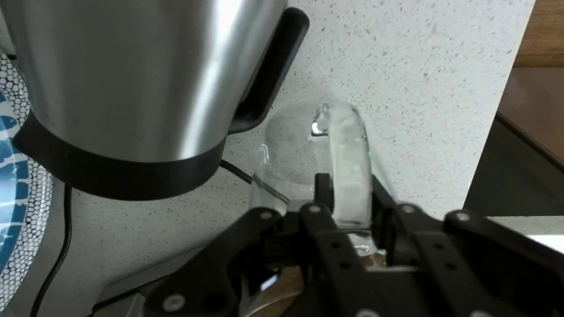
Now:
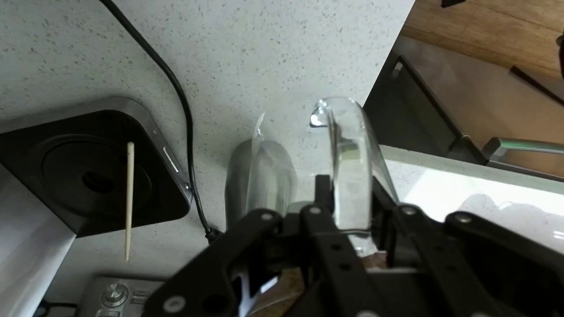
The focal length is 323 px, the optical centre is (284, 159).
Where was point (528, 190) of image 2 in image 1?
out of view
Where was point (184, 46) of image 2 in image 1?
[287, 181]
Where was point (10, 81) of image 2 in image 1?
[152, 235]
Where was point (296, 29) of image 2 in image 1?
[386, 144]
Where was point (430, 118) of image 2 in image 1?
[535, 164]
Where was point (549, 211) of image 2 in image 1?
out of view
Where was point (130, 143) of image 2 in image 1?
hidden
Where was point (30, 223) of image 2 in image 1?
out of view
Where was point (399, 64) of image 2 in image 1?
hidden
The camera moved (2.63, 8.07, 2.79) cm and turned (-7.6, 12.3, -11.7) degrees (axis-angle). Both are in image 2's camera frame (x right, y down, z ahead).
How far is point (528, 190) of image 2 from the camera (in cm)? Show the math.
Match in image 1: out of view, so can't triangulate
Estimated depth ~ 48.5 cm
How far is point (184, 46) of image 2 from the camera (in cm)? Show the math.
Match in image 1: (287, 181)
Lens distortion: small
Without the rotation = (287, 181) rotated by (7.6, -12.3, 11.7) degrees = (217, 131)
Parallax in y = 131 - 46 = 85 px
Pixels from centre = 131 - 159 = -28 px
Depth = (focal length * move down - pixels from centre * move ahead) / parallax = (323 * 8.07 - (-28) * 2.79) / 85 = (2606.61 - (-78.12)) / 85 = 2684.73 / 85 = 31.6 cm
